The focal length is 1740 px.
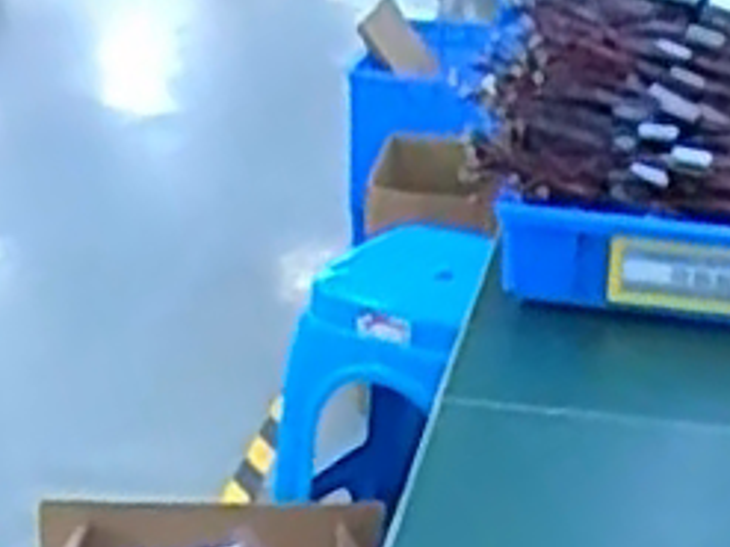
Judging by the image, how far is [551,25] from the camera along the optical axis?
1.350 metres

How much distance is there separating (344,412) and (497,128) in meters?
0.937

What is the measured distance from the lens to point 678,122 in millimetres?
1240

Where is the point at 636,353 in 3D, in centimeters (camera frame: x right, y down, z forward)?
(19.7, 5.8, 125.6)

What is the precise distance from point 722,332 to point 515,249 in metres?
0.160

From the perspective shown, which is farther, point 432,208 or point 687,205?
point 432,208

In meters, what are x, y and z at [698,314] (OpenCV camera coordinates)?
(0.239, 0.029, 1.235)

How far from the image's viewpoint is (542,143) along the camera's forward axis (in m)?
1.293

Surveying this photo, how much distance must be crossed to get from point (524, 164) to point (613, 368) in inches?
6.41

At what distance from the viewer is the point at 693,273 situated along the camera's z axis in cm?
122.0

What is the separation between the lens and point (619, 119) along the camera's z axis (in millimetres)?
1267

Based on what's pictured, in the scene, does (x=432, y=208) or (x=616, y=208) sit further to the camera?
(x=432, y=208)

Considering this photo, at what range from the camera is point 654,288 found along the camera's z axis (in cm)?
122.8

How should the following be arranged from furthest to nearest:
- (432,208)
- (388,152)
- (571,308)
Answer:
(388,152)
(432,208)
(571,308)

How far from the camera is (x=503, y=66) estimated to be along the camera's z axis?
1.313 metres

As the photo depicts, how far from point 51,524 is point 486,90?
28.78 inches

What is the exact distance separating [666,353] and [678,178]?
0.414 feet

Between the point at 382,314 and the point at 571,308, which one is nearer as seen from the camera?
the point at 571,308

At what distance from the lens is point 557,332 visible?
1258 millimetres

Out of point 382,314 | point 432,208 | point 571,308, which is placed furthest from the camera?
point 432,208

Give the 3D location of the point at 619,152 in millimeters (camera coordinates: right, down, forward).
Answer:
(184, -88, 1257)

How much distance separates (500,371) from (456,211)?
1077 millimetres
